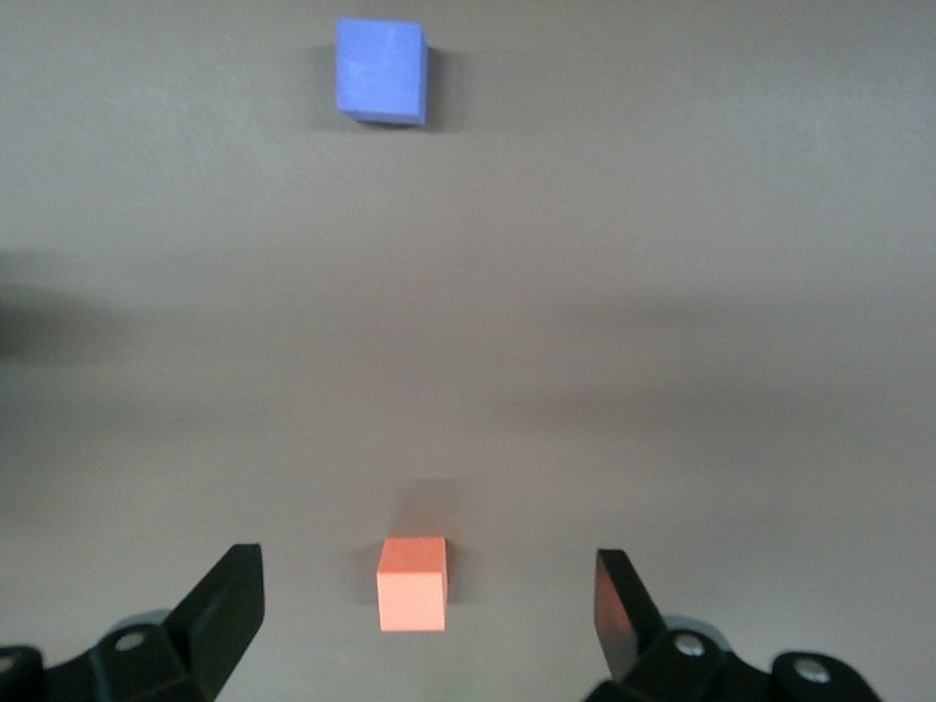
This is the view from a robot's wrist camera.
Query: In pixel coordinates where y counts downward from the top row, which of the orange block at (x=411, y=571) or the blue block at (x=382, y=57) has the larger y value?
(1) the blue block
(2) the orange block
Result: 2
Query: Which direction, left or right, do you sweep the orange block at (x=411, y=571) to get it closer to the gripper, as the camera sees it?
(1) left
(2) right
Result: 2
